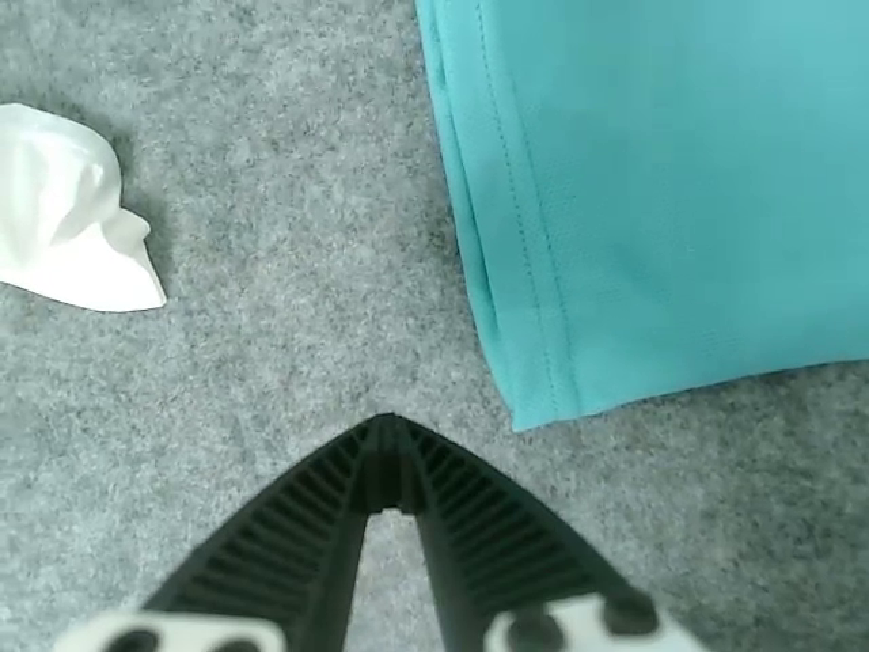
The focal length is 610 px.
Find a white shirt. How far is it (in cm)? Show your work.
Position in the image: (69, 219)
Edge pixels: (83, 125), (83, 307)
Apparent size = 307 - 125 = 182 px
Physical size ~ 5.4 cm
Depth = focal length * physical size / apparent size = 610 * 5.4 / 182 = 18.1 cm
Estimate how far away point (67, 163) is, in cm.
17.0
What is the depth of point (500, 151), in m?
0.174
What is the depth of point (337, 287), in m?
0.187
